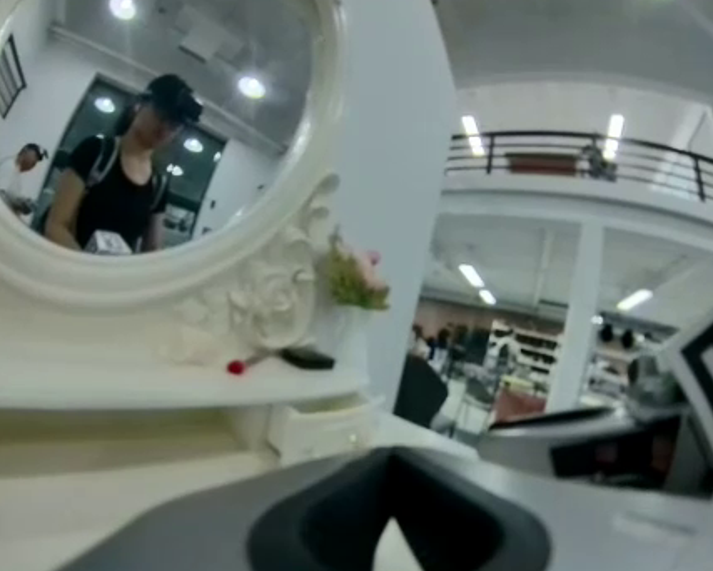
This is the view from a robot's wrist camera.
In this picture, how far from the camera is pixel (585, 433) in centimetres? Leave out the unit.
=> 8.4
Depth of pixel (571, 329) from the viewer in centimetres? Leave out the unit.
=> 179.0
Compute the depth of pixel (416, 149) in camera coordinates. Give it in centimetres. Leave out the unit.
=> 74.6
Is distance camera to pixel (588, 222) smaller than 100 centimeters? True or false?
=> false
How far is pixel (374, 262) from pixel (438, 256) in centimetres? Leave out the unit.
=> 379.2
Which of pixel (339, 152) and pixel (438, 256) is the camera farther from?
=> pixel (438, 256)
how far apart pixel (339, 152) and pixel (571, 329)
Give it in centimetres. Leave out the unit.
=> 246.1
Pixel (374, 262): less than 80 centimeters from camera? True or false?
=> true
